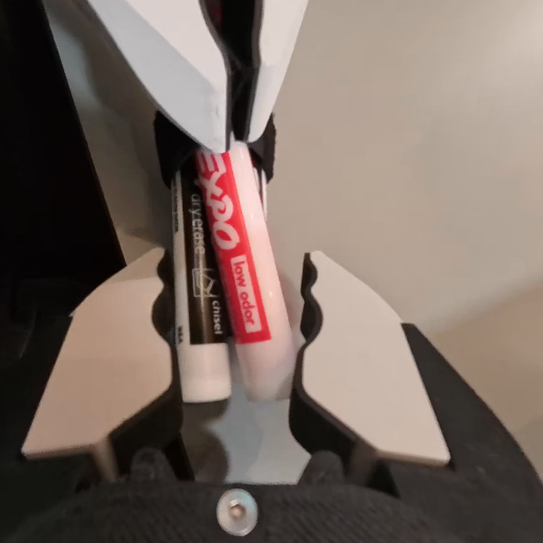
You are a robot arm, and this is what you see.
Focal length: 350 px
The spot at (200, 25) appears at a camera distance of 7.0 centimeters.
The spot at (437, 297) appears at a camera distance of 19.9 centimeters.
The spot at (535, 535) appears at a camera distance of 5.6 centimeters.
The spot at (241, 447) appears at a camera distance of 14.6 centimeters.
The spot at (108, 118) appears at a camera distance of 14.3 centimeters.
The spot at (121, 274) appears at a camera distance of 10.6 centimeters.
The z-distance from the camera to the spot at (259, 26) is 7.8 centimeters.
